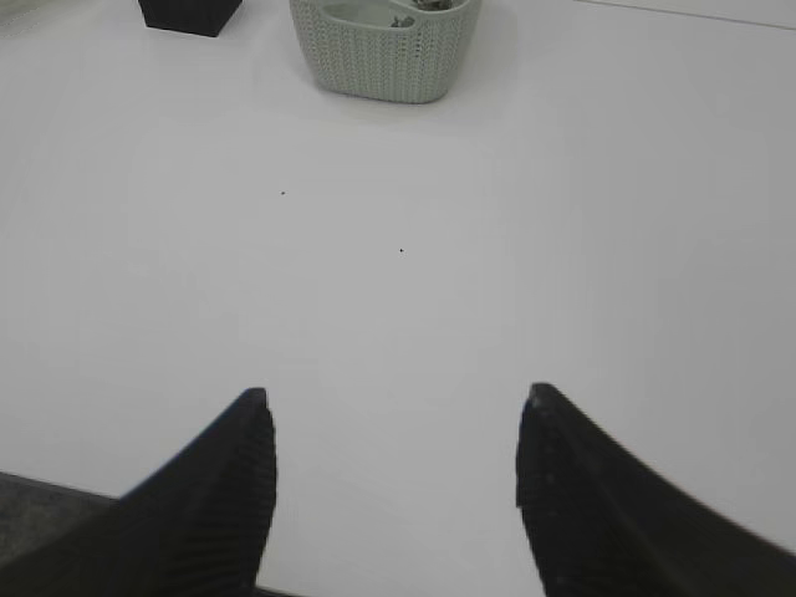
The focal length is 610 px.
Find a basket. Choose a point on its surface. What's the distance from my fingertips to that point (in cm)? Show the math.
Where the fingertips would meet: pixel (394, 403), depth ≈ 12.1 cm
Basket: pixel (379, 57), depth ≈ 48.0 cm
Ahead = object depth - fingertip depth = 48.0 - 12.1 = 35.9 cm
Right of the fingertips ≈ -1.5 cm
Down from the fingertips ≈ -19.6 cm
Total distance = sqrt(ahead^2 + right^2 + down^2) = sqrt(35.9^2 + (-1.5)^2 + (-19.6)^2) = 40.9 cm
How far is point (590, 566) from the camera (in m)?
0.08
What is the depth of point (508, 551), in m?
0.31
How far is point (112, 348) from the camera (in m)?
0.37
